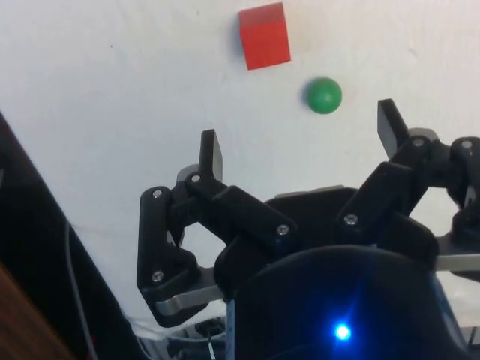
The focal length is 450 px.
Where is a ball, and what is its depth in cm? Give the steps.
Position in the image: (325, 96)
Endpoints: (310, 108), (335, 81)
Apparent size = √((335 - 310)² + (108 - 81)²) = 37 px
True size ≈ 4.3 cm
Distance = focal length × true size / apparent size = 450 × 4.3 / 37 = 52.3 cm
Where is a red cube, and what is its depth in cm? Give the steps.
Position in the image: (264, 35)
Endpoints: (241, 41), (287, 31)
Apparent size = √((287 - 241)² + (41 - 31)²) = 47 px
True size ≈ 5.0 cm
Distance = focal length × true size / apparent size = 450 × 5.0 / 47 = 47.9 cm
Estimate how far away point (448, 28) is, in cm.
52.9
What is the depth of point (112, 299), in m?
1.03
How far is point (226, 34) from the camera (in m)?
0.54
